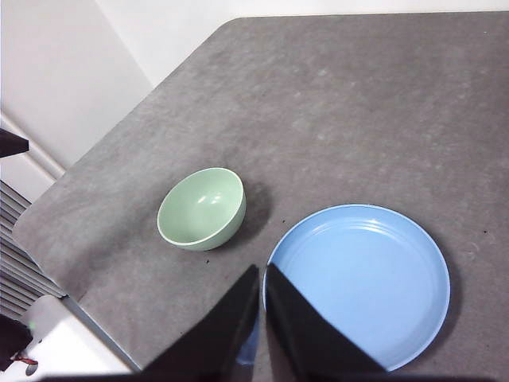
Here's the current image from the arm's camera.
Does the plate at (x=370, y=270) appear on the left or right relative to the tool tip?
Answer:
right
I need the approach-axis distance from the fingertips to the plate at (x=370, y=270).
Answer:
approximately 25.0 cm
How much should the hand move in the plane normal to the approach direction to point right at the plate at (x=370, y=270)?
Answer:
12.6 cm to the right, 16.5 cm down
